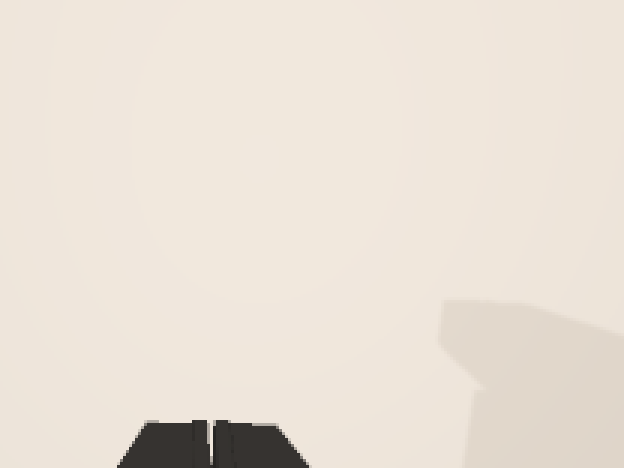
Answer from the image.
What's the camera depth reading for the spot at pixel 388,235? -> ~26.7 cm
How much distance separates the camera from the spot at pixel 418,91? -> ~25.3 cm
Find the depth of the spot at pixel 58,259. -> ~27.8 cm
